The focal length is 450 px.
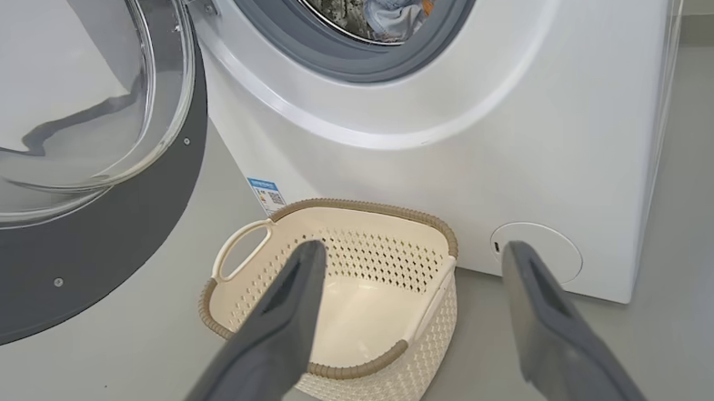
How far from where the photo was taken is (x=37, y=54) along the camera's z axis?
16.74 inches

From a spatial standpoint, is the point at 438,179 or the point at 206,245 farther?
the point at 206,245

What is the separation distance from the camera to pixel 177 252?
85.9 cm

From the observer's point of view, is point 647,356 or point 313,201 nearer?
point 647,356

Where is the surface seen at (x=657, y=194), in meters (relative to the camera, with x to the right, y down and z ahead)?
(0.426, -0.009, 0.598)

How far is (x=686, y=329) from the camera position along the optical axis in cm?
44.7

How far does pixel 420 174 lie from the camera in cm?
50.7

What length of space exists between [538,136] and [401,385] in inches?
10.46

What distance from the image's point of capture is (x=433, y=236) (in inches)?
20.55

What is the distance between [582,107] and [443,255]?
234mm

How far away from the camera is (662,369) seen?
425mm

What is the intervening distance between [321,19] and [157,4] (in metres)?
0.181

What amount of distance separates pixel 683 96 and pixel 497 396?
673 mm

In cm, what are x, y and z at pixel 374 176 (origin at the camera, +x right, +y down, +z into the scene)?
(2.2, -3.0, 55.5)

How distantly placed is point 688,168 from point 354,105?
514mm

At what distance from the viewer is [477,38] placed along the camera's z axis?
1.249ft

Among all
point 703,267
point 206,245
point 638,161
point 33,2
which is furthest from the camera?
point 206,245

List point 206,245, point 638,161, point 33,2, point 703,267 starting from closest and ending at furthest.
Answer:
1. point 638,161
2. point 33,2
3. point 703,267
4. point 206,245

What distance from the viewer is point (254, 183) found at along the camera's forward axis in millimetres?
733

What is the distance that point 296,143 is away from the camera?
1.964ft

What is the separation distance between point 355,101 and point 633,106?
289mm

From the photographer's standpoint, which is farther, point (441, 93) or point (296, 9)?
point (296, 9)

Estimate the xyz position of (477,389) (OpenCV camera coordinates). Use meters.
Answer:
(0.128, 0.201, 0.476)
